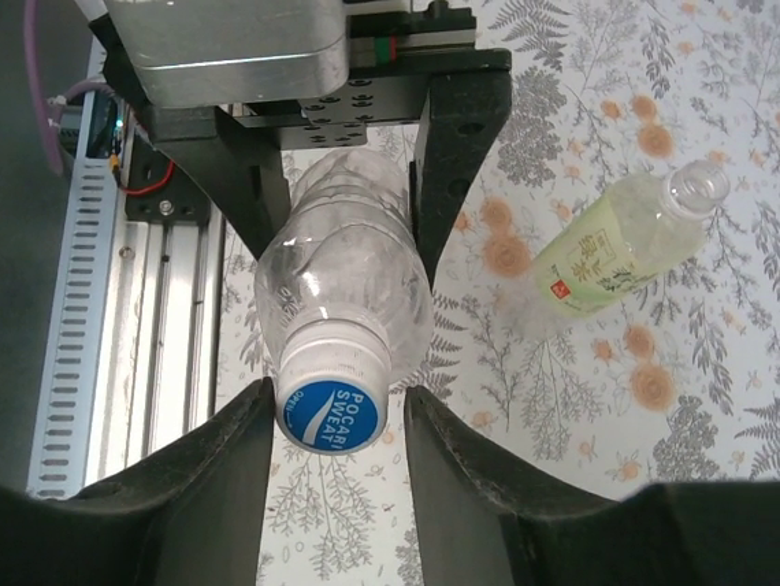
**Question:** If the camera image is displayed rotated a half-turn, which side, left or right, would the colourless bottle at (344, 252) be on relative to the yellowish bottle at (616, 247)?
(A) left
(B) right
**Answer:** B

**Question:** If the image is rotated 180 degrees, which side of the yellowish bottle at (616, 247) does the colourless bottle at (344, 252) end up on: right or left?
(A) right
(B) left
**Answer:** A

